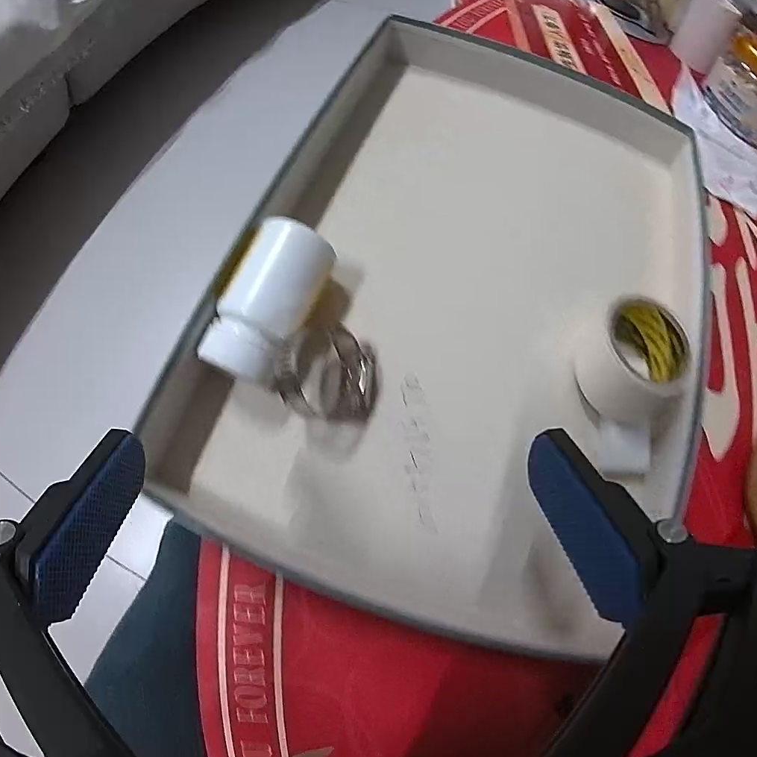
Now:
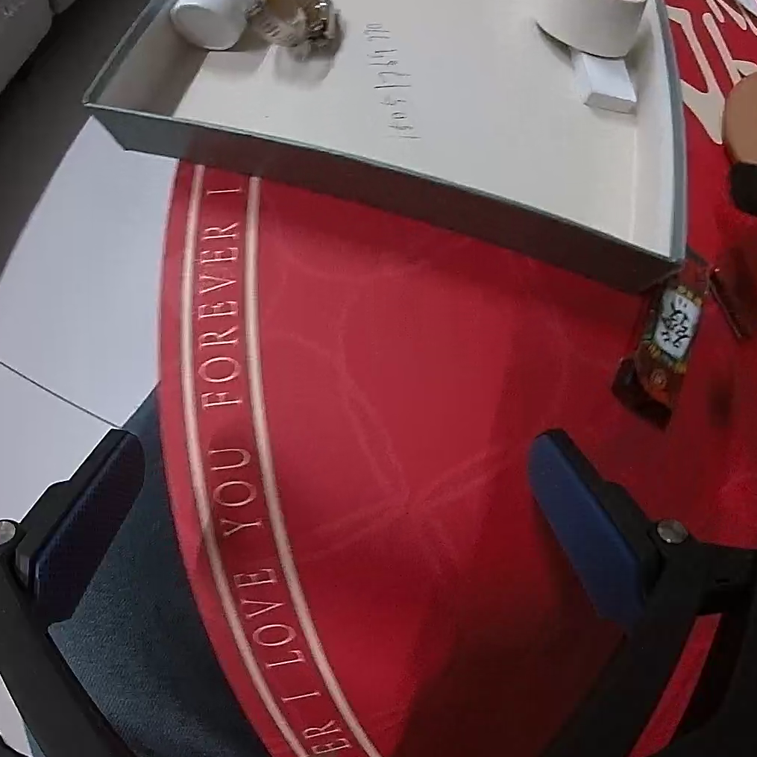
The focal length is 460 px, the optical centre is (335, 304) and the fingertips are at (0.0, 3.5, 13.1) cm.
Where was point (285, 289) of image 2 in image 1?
[306, 648]
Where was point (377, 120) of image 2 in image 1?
[404, 514]
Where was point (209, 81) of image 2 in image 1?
[233, 430]
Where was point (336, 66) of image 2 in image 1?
[368, 435]
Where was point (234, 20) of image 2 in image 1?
[265, 382]
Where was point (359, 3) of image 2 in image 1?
[398, 330]
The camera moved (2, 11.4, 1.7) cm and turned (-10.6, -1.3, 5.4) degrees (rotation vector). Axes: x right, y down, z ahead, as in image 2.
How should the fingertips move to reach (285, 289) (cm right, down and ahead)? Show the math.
Same point in image 1: (306, 648)
Lens distortion: too large to triangulate
Depth by eye ≈ 15.1 cm
Right of the camera = (x − centre x) × depth / focal length = (285 − 335) × 15.1 / 460 = -1.6 cm
Down from the camera = (y − centre y) × depth / focal length = (289 − 304) × 15.1 / 460 = -0.5 cm
From the fingertips = (right, down, depth) − fingertips = (-1.6, -0.5, 15.1) − (0.0, 3.5, 13.1) = (-1.6, -4.0, 2.0) cm
Between the fingers? no
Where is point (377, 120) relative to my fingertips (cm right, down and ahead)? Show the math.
Same point in image 1: (404, 514)
Lens distortion: too large to triangulate
Depth by eye ≈ 16.0 cm
Right of the camera ≈ 1.5 cm
Down from the camera ≈ -6.8 cm
From the fingertips = (right, down, depth) − fingertips = (1.5, -6.8, 16.0) − (0.0, 3.5, 13.1) = (1.5, -10.3, 2.9) cm
Between the fingers? no
